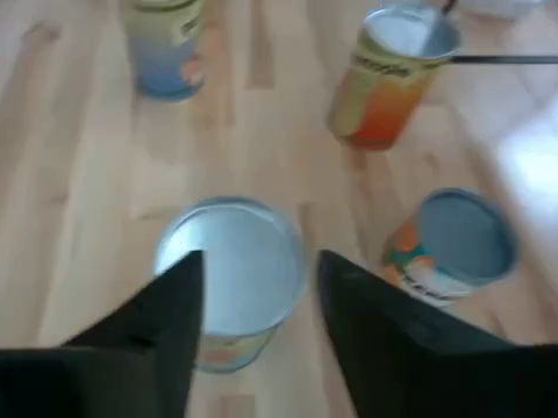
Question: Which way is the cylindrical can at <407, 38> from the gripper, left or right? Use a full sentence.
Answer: To bring the tool in line with the cylindrical can at <407, 38>, nudge it right.

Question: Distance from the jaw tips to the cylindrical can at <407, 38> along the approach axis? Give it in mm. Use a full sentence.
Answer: The cylindrical can at <407, 38> lies ahead of the gripper tips, along the gripper axis, by 196 mm.

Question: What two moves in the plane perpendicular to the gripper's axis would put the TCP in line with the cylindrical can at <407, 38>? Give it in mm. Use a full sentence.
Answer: The in-plane displacement from the gripper axis to the cylindrical can at <407, 38> amounts to 111 mm right and 74 mm up.

